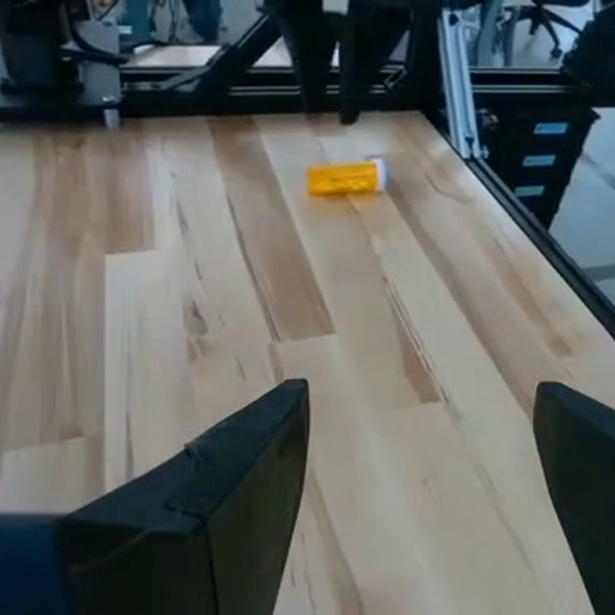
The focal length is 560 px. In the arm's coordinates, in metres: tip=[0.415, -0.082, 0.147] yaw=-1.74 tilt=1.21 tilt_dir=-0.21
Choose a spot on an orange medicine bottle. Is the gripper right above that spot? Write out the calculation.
Orange medicine bottle: at (354, 178)
Spot straight below the gripper: below the image
Gap right in the image ~ -0.019 m
Gap up in the image ~ 0.343 m
Image right, in the arm's axes = (cos(yaw), sin(yaw)) = (cos(-1.74), sin(-1.74)) = (-0.168, -0.986)
Image up, in the arm's axes = (-sin(yaw), cos(yaw)) = (0.986, -0.168)
Move = gap right * image right + gap up * image up = -0.019 * (-0.168, -0.986) + 0.343 * (0.986, -0.168) = (0.341, -0.039) m
New position = tip + move = (0.415, -0.082) + (0.341, -0.039) = (0.756, -0.121) m
Distance to move = sqrt(0.341**2 + (-0.039)**2) = 0.343 m
Lined up (within 0.02 m)? 0.343 >= 0.02, so no
